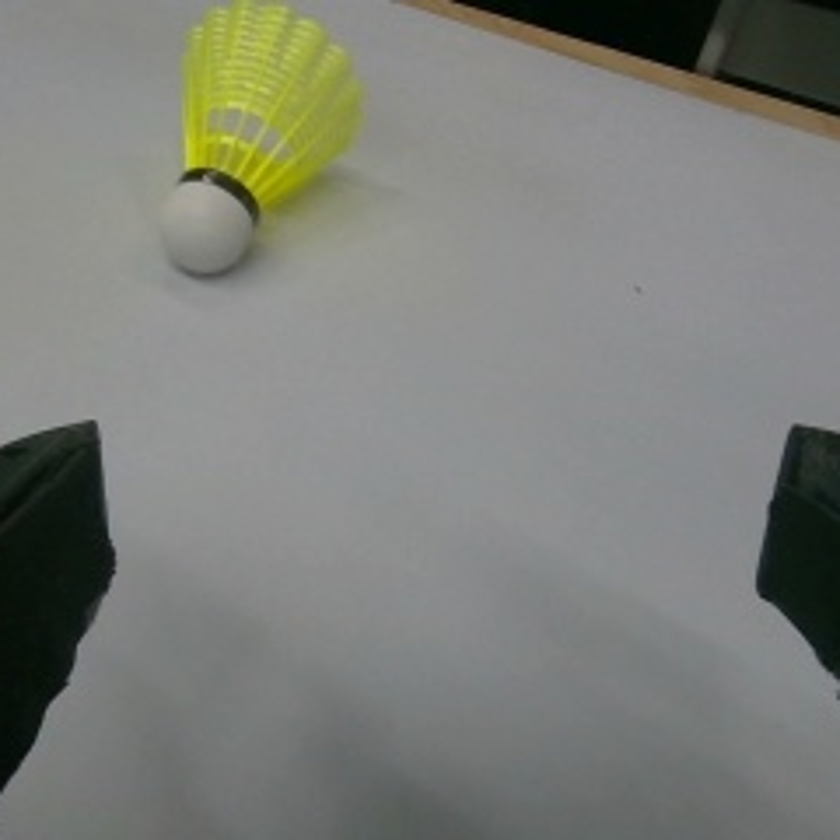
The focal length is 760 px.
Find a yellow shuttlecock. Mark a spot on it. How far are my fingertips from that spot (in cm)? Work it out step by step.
Where the fingertips would meet: at (415, 463), depth ≈ 11.2 cm
Yellow shuttlecock: at (271, 89), depth ≈ 23.2 cm
Forward = object depth − fingertip depth = 23.2 − 11.2 = 12.0 cm
Right of the fingertips ≈ -3.5 cm
Down from the fingertips ≈ -10.7 cm
Straight-line distance = √(forward² + right² + down²) = √(12.0² + (-3.5)² + (-10.7)²) = 16.5 cm
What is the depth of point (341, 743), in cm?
13.6
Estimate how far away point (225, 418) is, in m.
0.190
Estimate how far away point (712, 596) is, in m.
0.164
